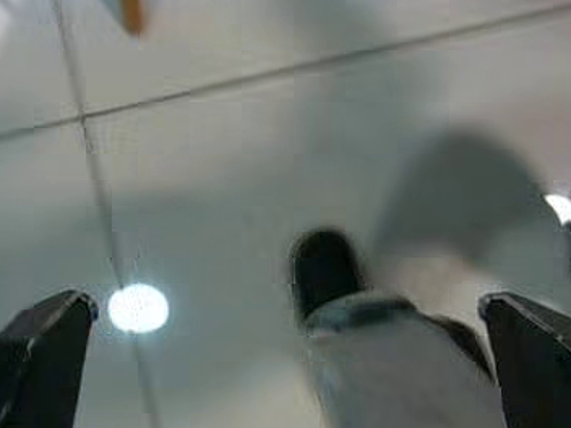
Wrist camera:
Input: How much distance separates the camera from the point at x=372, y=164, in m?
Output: It's about 0.643 m away.
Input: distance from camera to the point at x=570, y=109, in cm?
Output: The point at x=570, y=109 sits about 64.8 cm away.
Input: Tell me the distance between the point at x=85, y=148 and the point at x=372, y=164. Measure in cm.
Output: Roughly 27.7 cm.
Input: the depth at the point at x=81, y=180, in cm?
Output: 63.7 cm, roughly.
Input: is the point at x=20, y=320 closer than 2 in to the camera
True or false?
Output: false
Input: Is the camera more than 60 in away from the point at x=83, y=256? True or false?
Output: false
